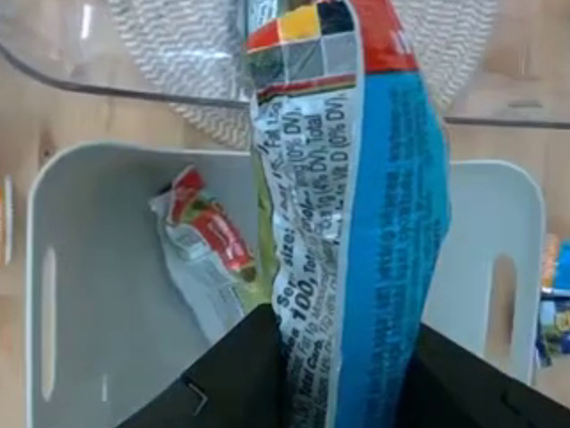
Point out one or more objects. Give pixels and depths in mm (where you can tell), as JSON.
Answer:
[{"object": "wrapper", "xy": [329, 356], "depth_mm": 79}, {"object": "clear tray", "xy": [192, 61]}]

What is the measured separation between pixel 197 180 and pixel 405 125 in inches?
7.74

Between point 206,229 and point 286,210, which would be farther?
point 206,229

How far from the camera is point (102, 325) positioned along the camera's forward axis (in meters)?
0.266

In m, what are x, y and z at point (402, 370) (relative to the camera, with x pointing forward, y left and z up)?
(0.083, -0.017, -0.023)

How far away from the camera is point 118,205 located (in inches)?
10.26

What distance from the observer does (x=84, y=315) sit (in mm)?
254

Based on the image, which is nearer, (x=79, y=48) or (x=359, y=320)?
(x=359, y=320)

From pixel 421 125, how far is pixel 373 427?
4.3cm

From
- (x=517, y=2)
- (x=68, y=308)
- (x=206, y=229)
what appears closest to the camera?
(x=68, y=308)

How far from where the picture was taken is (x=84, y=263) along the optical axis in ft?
0.811

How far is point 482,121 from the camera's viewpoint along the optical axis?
30.7 centimetres

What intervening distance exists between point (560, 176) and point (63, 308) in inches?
10.46

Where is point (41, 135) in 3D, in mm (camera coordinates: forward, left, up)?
(261, 111, 36)

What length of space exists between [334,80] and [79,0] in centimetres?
22.7

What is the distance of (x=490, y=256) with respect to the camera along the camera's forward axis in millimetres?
257

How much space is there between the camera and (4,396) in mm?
268

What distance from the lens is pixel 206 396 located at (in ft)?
0.223
